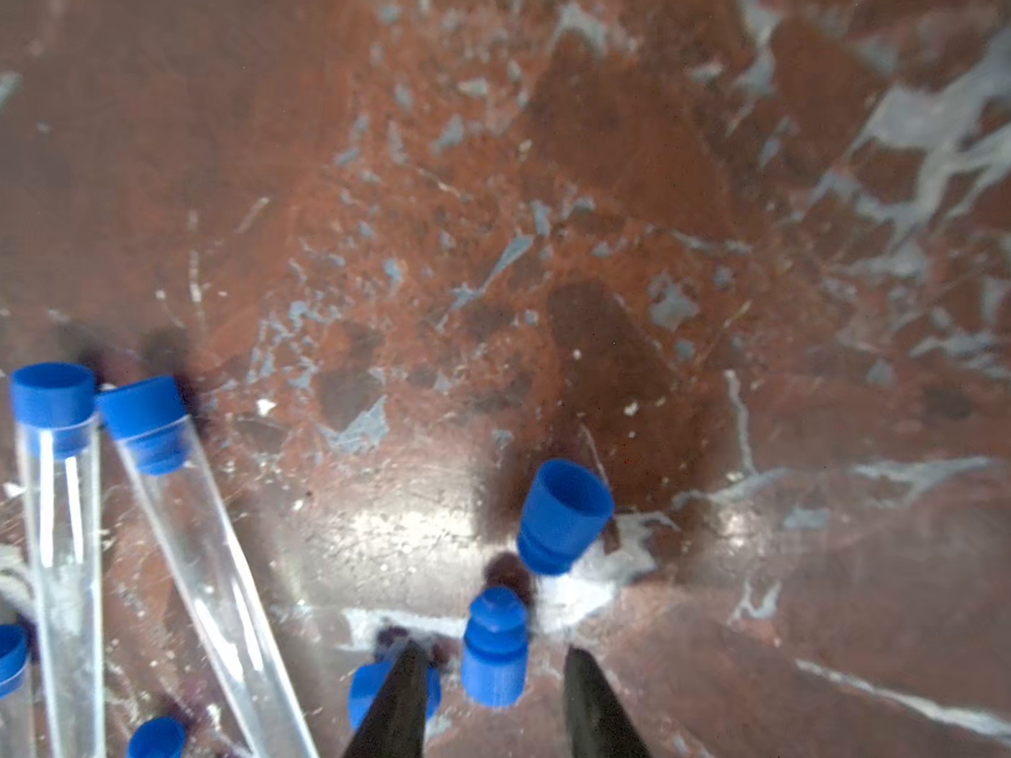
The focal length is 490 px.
The estimated length of the blue stopper at pixel <567, 510> is 2.2 cm.
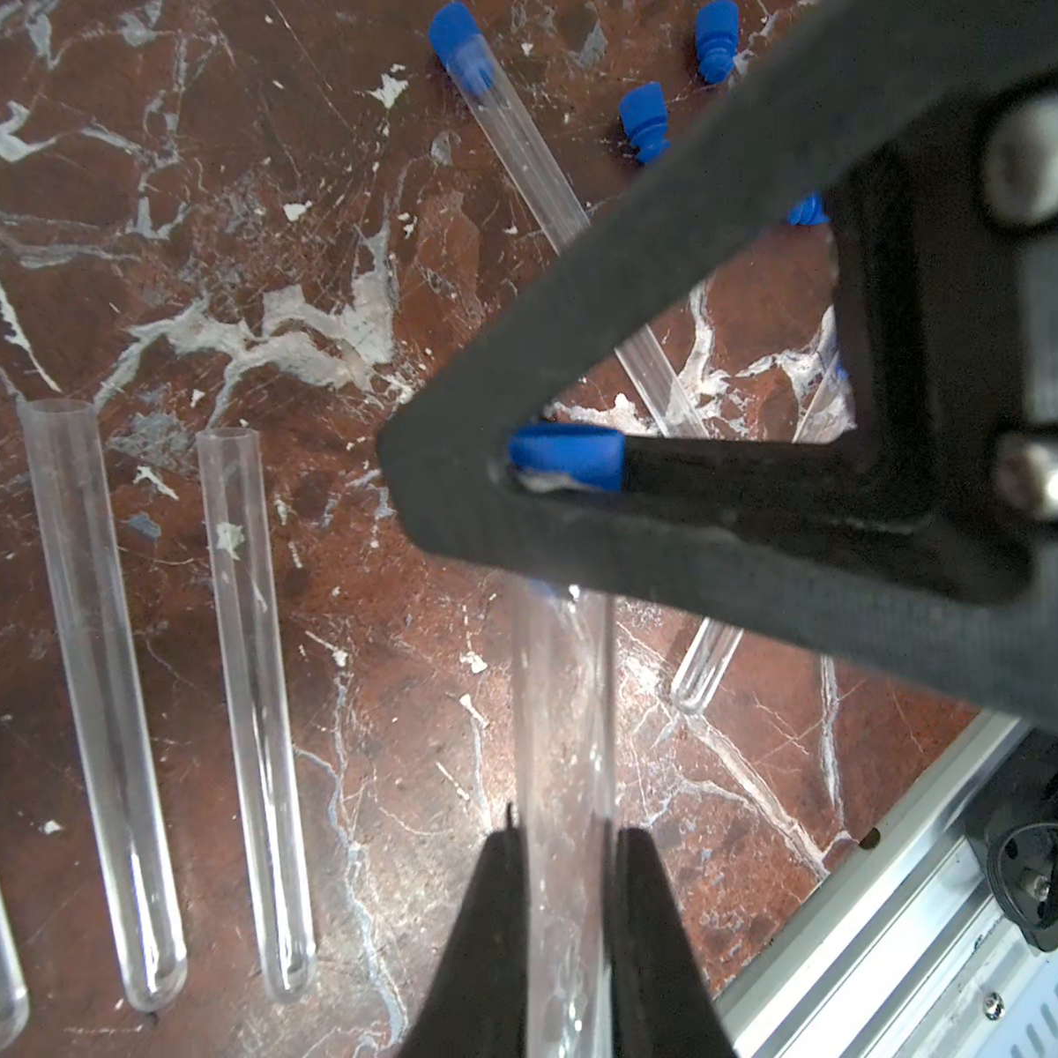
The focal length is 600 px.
The estimated length of the test tube at pixel <60, 428> is 15.5 cm.
